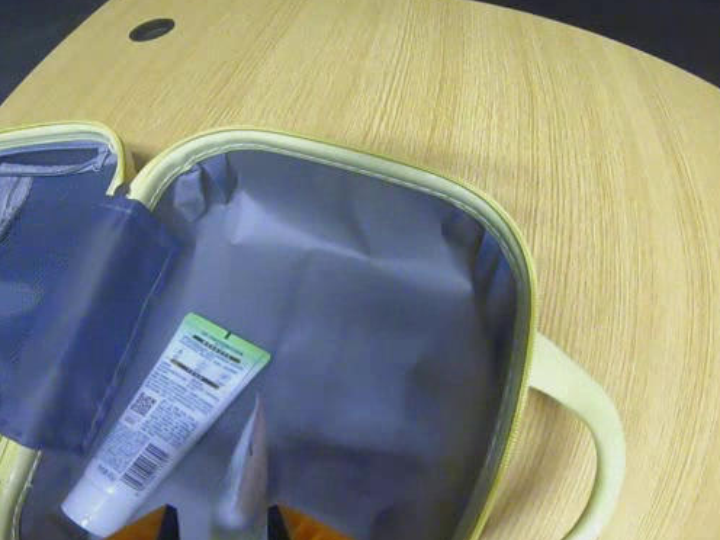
Depth to the pale green suitcase seen at 513,262, please. I need it in millimetres. Return JSON.
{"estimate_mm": 225}
What distance separates the surface at 51,318 from the camera (millimetres)? Return JSON.
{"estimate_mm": 204}
Guess how far the surface at 203,119 is from the lens. I need it in millimetres. Return JSON.
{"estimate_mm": 385}
Between the pale green suitcase seen at 513,262 and the surface at 34,147, what's the distance (millimetres)? Return JSON.
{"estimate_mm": 347}
Could you figure out which of the surface at 34,147 and the surface at 314,115 is farther away? Return JSON.
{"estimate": "surface at 314,115"}
